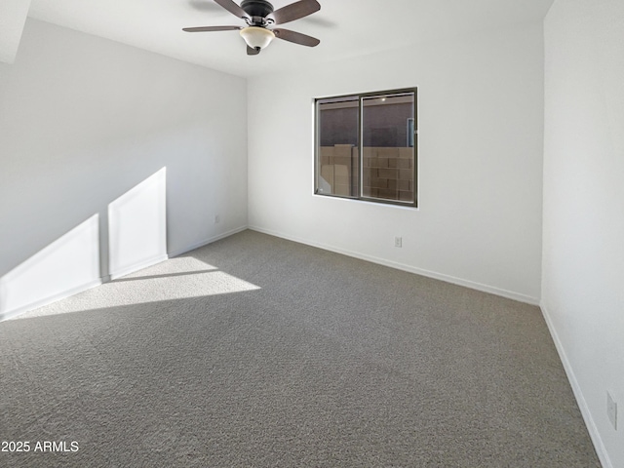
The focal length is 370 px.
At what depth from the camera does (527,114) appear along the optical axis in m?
3.08

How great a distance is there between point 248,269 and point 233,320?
1263 millimetres

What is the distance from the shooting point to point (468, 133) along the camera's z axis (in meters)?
3.46

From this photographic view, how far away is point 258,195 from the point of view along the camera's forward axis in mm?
5691

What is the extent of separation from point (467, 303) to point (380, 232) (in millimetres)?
1365

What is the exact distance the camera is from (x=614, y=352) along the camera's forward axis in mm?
1493

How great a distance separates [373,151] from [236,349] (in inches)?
118

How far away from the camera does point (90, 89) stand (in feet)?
11.3

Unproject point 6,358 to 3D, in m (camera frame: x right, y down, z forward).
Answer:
(-1.97, 0.80, 2.36)

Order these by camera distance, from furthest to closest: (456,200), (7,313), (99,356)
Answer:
(456,200) > (7,313) > (99,356)

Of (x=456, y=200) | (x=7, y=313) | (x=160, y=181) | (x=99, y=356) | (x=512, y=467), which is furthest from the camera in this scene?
(x=160, y=181)

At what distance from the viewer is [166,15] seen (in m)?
3.00

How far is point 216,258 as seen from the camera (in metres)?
4.52

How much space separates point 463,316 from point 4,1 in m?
3.53

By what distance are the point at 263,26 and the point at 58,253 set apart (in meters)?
2.66

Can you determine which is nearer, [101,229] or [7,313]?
[7,313]

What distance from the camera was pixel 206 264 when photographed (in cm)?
432

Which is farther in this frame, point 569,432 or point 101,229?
point 101,229

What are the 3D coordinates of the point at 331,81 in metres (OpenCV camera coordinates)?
(0.25, -1.89, 4.54)

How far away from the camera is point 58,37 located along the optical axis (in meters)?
3.14

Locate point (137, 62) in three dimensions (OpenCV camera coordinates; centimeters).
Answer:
(-185, -182, 388)

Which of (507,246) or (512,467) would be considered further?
(507,246)

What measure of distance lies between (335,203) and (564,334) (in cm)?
293
